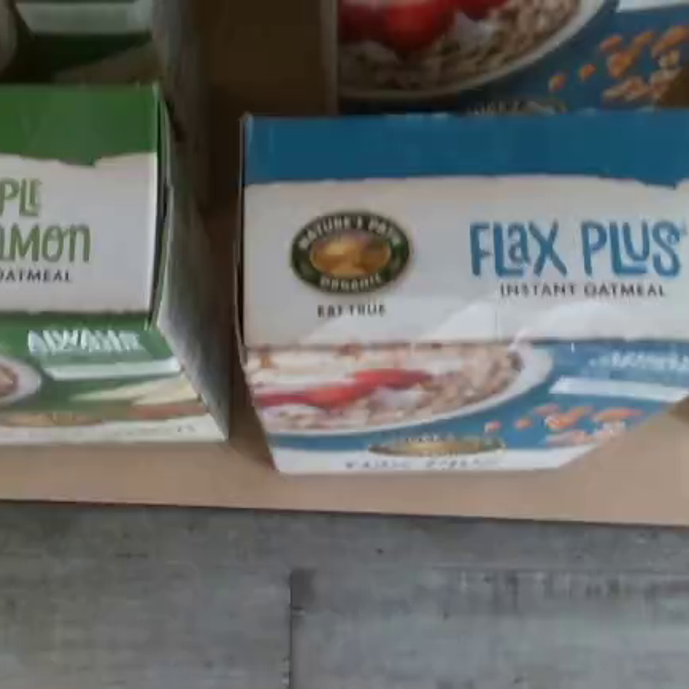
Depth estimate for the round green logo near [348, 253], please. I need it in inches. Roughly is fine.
9 in
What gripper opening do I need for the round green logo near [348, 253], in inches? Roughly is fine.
1 in
